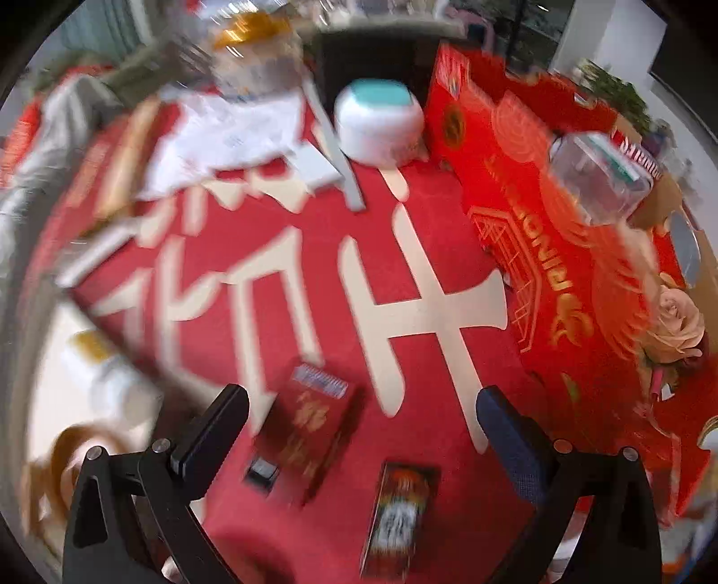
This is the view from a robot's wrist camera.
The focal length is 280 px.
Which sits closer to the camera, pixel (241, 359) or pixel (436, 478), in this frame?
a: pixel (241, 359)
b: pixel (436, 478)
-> b: pixel (436, 478)
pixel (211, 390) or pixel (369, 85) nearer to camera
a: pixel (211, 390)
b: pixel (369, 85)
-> a: pixel (211, 390)
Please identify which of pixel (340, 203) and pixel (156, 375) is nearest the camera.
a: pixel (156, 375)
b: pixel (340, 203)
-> a: pixel (156, 375)
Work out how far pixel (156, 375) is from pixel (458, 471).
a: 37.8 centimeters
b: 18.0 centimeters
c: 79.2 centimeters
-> b: 18.0 centimeters
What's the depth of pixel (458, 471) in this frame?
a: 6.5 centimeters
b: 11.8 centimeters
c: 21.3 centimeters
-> b: 11.8 centimeters
